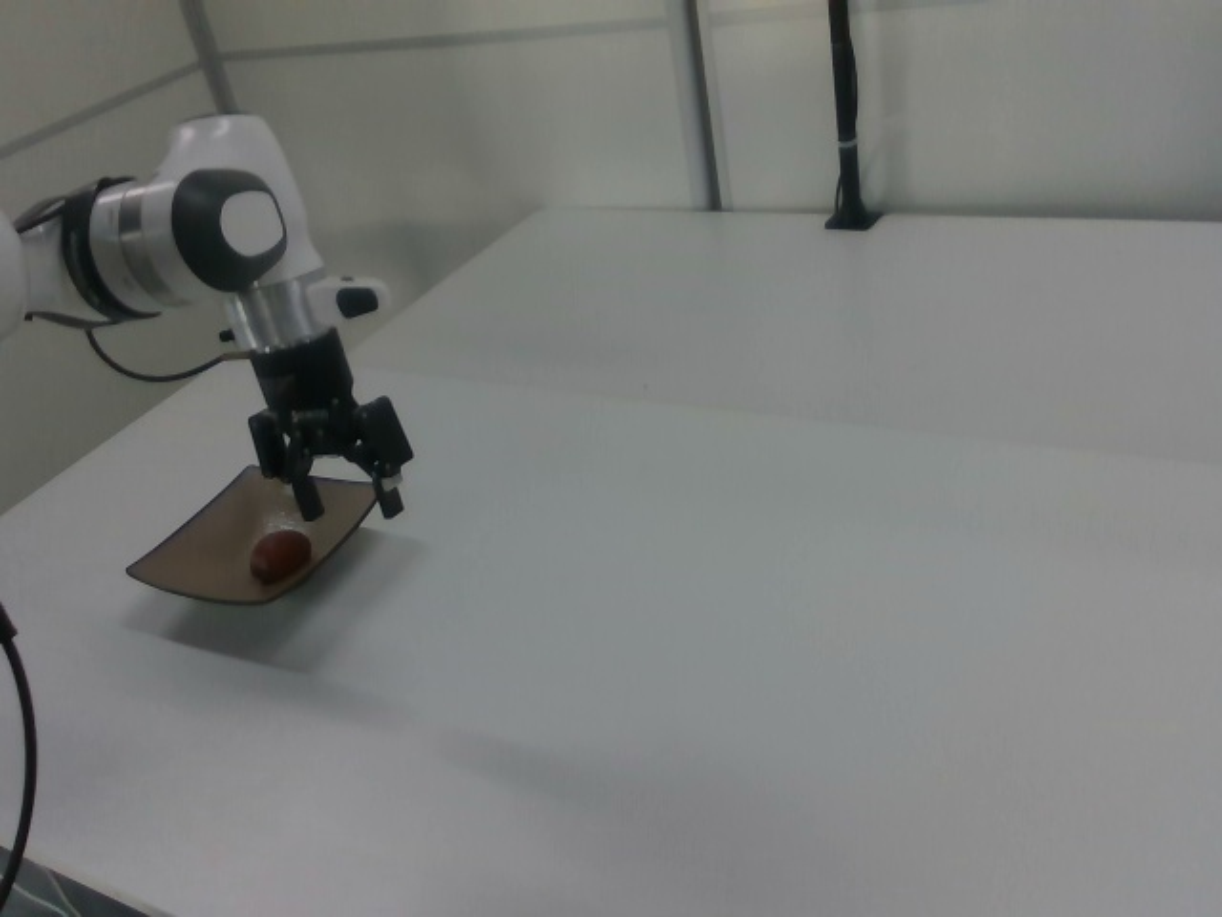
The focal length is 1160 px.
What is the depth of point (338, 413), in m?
0.964
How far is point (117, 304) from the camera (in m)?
0.848
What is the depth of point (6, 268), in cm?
62.8
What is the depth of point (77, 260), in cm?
82.9
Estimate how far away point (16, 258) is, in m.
0.637
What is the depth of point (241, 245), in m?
0.833
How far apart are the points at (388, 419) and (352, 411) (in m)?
0.031
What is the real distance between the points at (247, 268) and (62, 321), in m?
0.151
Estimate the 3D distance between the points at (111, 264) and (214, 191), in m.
0.090
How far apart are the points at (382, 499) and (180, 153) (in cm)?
31.5
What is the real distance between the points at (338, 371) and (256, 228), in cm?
15.2
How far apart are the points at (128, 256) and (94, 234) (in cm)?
3.2
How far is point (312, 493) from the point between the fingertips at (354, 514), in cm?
4.8
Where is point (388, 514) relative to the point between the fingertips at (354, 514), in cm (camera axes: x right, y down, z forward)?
3.7, -0.2, -3.5
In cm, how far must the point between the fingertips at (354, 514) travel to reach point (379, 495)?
5.3
